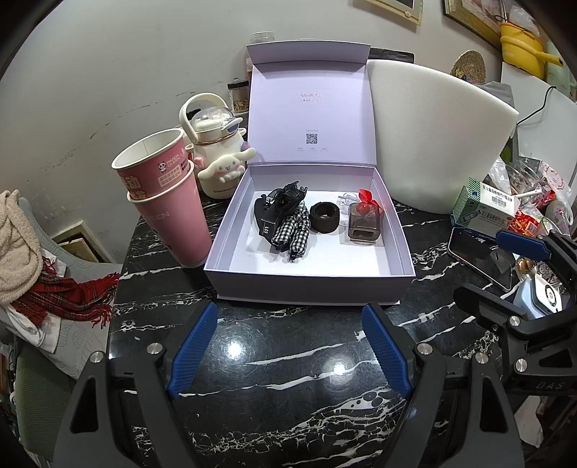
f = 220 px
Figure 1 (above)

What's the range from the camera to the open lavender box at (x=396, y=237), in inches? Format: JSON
{"estimate_in": 10.0}

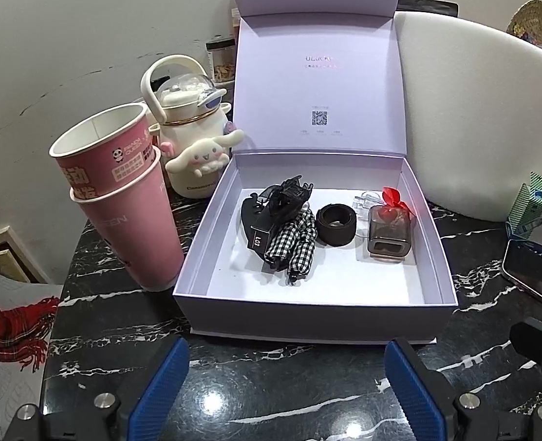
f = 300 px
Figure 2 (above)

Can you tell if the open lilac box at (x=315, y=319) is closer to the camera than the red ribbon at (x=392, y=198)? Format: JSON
{"estimate": true}

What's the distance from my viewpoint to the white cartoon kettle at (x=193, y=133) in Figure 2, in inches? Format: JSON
{"estimate_in": 13.3}

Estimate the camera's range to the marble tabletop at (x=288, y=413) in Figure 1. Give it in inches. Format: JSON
{"estimate_in": 6.6}

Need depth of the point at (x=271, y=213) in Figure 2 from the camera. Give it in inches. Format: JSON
{"estimate_in": 11.4}

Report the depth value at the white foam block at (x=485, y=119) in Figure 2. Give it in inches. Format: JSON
{"estimate_in": 10.6}

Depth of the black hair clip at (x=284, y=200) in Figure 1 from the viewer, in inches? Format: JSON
{"estimate_in": 11.2}

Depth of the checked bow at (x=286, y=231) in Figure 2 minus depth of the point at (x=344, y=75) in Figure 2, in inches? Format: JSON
{"estimate_in": -2.5}

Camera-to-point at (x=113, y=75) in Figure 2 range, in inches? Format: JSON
{"estimate_in": 19.4}

